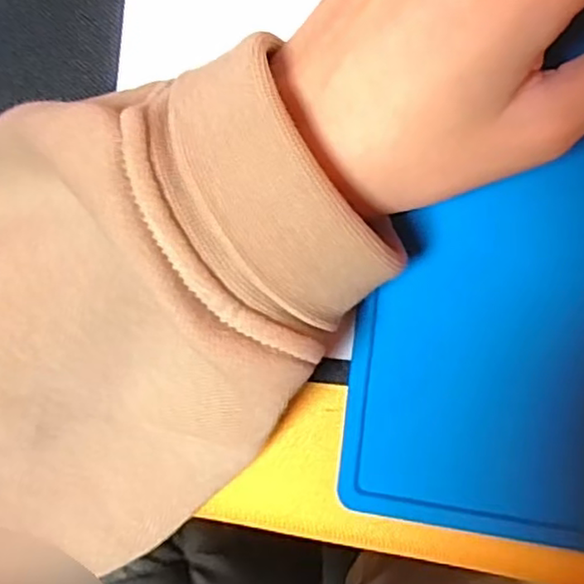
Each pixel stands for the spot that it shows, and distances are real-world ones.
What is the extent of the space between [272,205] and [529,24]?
6.9 centimetres

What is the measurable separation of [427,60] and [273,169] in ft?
0.139

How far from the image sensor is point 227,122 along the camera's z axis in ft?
0.500

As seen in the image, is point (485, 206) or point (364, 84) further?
point (485, 206)

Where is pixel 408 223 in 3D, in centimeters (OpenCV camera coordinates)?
(3.5, -2.0, 19.3)

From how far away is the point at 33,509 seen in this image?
0.221 metres

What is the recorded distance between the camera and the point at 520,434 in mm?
202

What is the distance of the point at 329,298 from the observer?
16.8 cm

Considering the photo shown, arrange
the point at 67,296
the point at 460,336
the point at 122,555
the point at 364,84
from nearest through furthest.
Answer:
the point at 364,84 < the point at 67,296 < the point at 460,336 < the point at 122,555

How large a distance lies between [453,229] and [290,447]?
8.4 cm

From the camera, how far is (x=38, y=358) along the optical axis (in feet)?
0.620

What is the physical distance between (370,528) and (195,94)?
0.140 metres

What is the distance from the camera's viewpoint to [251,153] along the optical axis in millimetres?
149

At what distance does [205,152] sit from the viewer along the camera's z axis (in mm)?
154

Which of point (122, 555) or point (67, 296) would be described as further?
point (122, 555)

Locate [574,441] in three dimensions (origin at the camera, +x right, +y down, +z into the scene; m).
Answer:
(0.084, 0.045, 0.195)

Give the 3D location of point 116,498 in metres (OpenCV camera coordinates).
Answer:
(-0.049, 0.058, 0.221)

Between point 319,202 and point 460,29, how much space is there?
49 millimetres

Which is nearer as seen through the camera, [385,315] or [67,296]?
[67,296]

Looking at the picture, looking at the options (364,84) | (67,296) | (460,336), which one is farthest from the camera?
(460,336)

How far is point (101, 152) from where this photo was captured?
0.507 ft

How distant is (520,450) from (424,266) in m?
0.063

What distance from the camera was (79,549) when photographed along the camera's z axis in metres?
0.228
